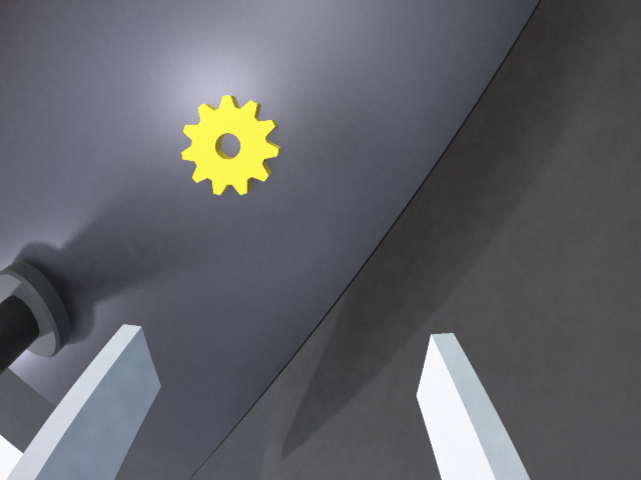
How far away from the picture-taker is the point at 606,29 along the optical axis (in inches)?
7.14

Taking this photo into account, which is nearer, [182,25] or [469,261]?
[182,25]

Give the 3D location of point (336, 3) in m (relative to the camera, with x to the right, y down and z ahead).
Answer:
(0.008, -0.124, 0.143)

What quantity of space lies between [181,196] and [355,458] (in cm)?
24.5

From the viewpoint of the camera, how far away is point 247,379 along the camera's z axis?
0.229 m

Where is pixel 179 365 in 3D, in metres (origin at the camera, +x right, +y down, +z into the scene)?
(-0.109, 0.097, 0.228)

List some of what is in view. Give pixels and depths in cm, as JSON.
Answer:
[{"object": "gear", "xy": [213, 151], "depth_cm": 16.2}]

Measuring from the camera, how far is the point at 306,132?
16.8 centimetres

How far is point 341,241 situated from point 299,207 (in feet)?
0.100

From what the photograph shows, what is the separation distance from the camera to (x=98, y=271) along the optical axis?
0.201 m

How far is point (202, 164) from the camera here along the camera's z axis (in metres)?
0.164

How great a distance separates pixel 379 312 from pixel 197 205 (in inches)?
9.77

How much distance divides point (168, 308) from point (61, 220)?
4.13 inches

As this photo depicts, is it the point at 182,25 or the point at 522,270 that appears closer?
the point at 182,25

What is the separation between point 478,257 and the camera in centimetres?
24.9

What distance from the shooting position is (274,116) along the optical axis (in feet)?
0.542

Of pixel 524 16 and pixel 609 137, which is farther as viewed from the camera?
pixel 609 137

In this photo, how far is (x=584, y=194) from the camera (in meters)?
0.166
